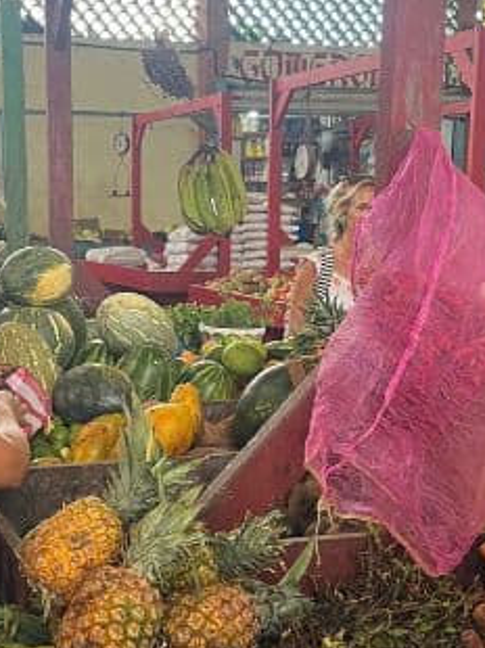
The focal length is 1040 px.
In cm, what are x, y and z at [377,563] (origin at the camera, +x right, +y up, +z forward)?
(27, -48, 212)

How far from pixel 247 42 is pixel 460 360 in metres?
12.4

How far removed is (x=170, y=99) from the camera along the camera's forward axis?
44.7 feet

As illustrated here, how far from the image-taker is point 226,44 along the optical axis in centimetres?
1341

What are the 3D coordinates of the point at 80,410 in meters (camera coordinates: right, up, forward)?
(-0.53, -0.29, 3.40)

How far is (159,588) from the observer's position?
6.32 feet

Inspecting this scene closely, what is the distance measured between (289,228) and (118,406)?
365 inches

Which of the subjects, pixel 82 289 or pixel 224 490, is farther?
pixel 82 289

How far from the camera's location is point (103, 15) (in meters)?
13.4

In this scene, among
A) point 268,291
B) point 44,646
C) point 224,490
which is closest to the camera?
point 44,646

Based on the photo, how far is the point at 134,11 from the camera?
13.5 m

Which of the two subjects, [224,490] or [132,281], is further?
[132,281]

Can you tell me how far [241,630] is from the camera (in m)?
1.84

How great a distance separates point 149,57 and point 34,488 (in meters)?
11.3

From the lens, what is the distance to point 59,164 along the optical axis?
22.2ft

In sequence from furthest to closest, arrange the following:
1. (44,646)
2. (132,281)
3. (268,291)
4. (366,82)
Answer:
1. (366,82)
2. (132,281)
3. (268,291)
4. (44,646)

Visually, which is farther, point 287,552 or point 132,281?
point 132,281

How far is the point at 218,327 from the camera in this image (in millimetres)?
5992

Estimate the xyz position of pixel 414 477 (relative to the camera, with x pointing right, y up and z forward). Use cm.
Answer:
(31, -28, 190)

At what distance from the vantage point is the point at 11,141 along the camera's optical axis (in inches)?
196

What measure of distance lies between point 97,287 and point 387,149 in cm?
629

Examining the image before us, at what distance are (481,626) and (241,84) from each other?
11.4 metres

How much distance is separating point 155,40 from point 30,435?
36.3 ft
